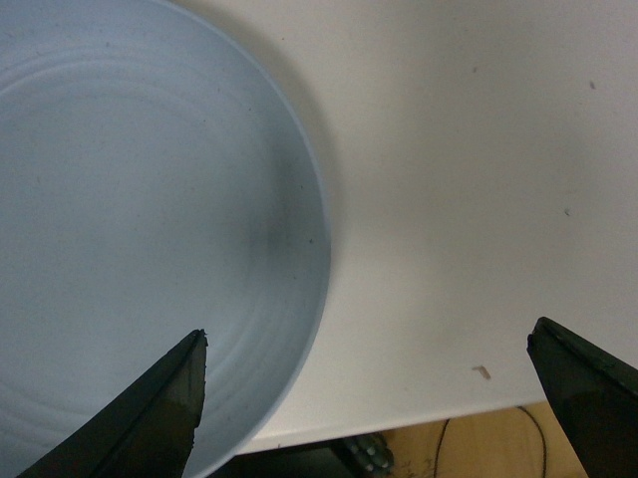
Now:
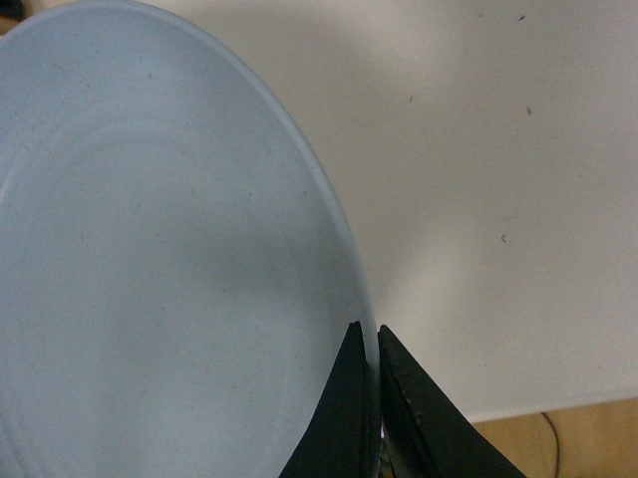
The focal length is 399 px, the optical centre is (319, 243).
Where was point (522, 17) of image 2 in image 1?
out of view
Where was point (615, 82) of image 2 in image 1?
out of view
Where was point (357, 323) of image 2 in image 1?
on the gripper
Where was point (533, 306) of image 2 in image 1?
[574, 271]
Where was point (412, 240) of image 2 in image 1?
[455, 207]
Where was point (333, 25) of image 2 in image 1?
out of view
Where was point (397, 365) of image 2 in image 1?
on the gripper
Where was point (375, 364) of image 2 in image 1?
on the gripper
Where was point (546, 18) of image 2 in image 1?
out of view
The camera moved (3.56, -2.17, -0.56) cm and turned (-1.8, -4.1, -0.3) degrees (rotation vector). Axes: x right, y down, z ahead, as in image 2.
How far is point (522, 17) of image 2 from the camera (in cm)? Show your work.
Same point in image 1: out of view, so can't triangulate
Depth: about 19.3 cm
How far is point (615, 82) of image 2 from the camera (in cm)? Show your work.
Same point in image 1: out of view, so can't triangulate
Depth: about 18.8 cm
